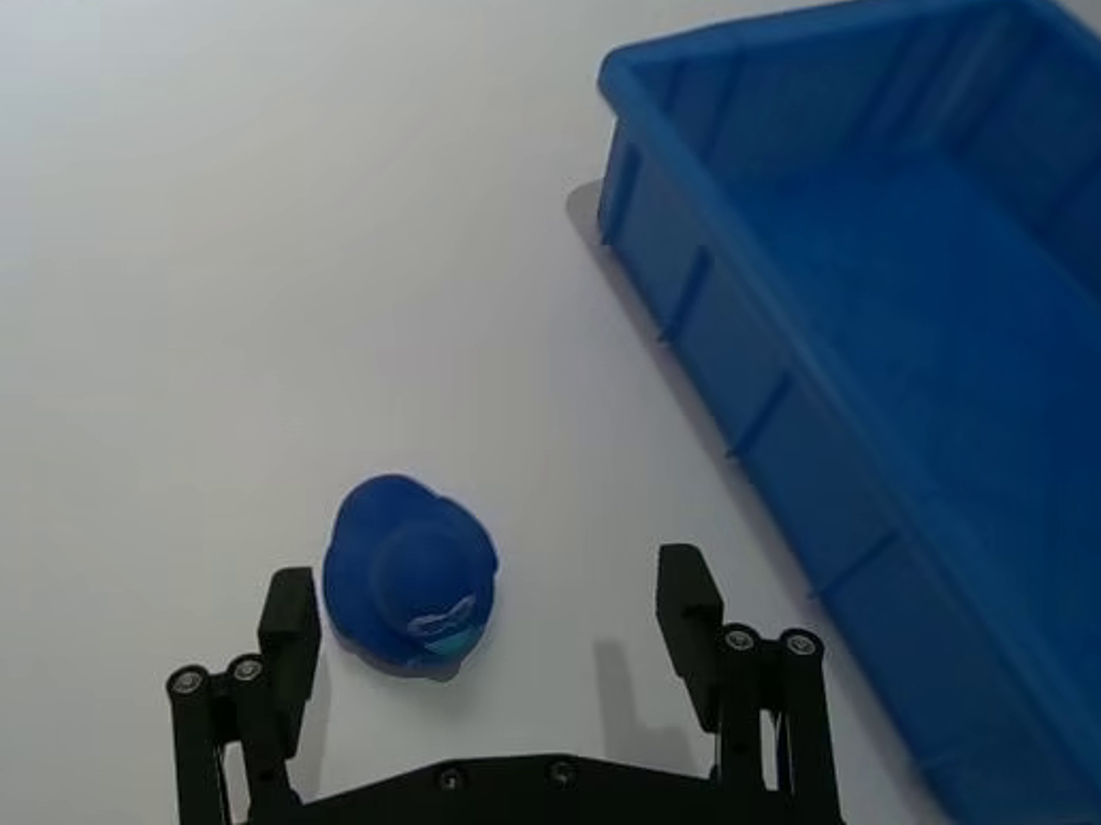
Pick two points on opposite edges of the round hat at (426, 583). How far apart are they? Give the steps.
Physical size ≈ 4.6 cm
Endpoints: (324, 550), (490, 605)
Size in pixels = √((490 - 324)² + (605 - 550)²) = 175 px
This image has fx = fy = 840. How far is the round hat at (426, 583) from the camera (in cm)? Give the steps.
Distance from the camera = focal length × physical size / size in pixels = 840 × 4.6 / 175 = 22.1 cm
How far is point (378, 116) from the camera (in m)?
0.347
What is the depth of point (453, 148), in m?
0.340
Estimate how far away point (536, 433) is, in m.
0.265
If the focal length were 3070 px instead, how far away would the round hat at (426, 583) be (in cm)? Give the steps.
Distance from the camera = focal length × physical size / size in pixels = 3070 × 4.6 / 175 = 80.7 cm
